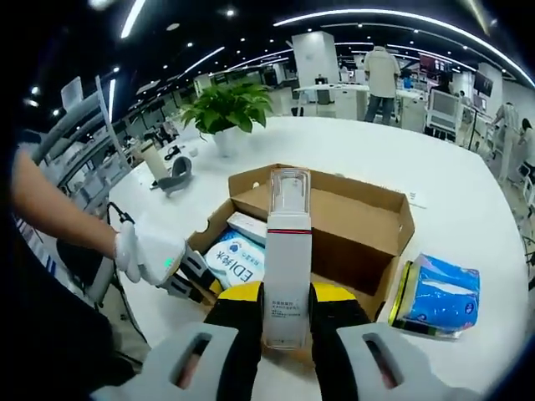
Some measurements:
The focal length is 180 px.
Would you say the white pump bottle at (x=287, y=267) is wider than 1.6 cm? yes
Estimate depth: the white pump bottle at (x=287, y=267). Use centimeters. 9.9 cm
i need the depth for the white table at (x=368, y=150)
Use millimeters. 555 mm
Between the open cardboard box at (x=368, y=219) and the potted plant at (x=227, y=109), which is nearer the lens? the open cardboard box
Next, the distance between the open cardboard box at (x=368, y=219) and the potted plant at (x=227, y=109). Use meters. 0.583 m
